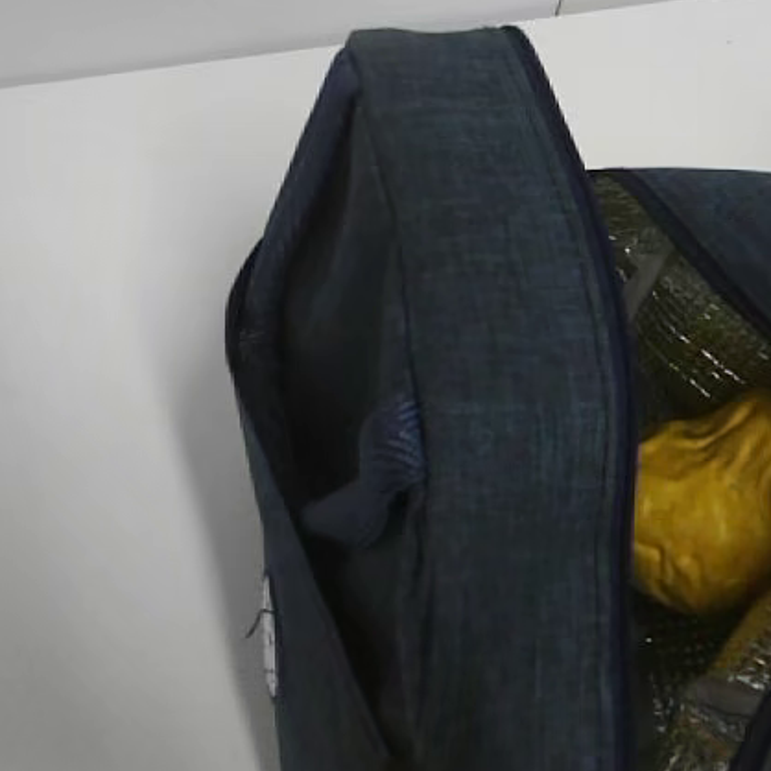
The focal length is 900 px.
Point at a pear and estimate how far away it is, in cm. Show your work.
Location: (712, 498)
Opposite edges: (685, 611), (731, 402)
Apparent size = √((731 − 685)² + (611 − 402)²) = 214 px
Real size ≈ 8.1 cm
Distance from the camera = focal length × real size ÷ apparent size = 900 × 8.1 ÷ 214 = 34.1 cm
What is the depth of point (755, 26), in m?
0.59
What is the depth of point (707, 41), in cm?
57.4
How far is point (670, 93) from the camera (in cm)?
53.8
